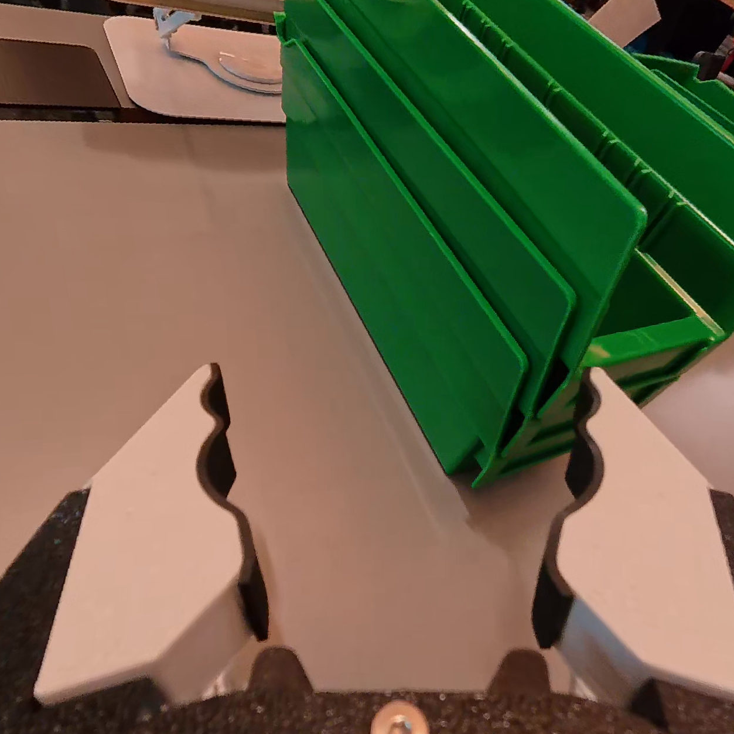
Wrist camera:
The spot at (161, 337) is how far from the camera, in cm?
It's roughly 26.5 cm from the lens.
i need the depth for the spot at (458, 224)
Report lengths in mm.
188 mm or so.
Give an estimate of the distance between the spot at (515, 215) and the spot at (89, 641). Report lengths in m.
0.161 m or so.
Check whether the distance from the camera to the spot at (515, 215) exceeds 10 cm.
yes
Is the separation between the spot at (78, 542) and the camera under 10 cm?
yes
